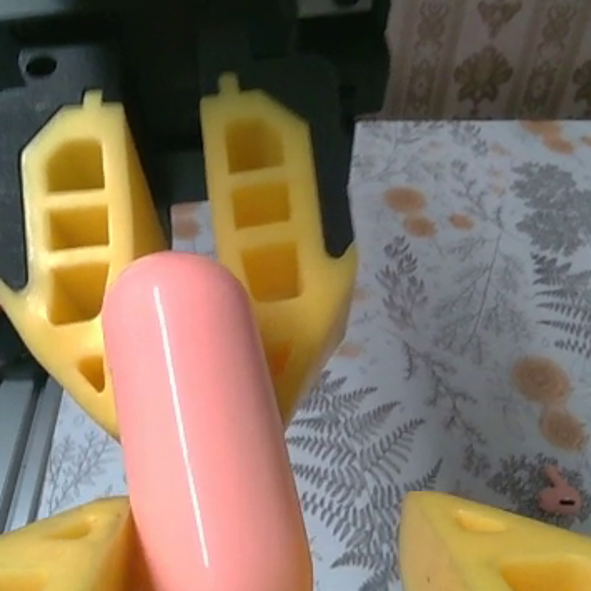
How much must you move, and which ways, to put your fingers on the case seen at (x=203, y=461)? (Unit: mm)
Answer:
left 9 millimetres, up 17 millimetres, back 6 millimetres
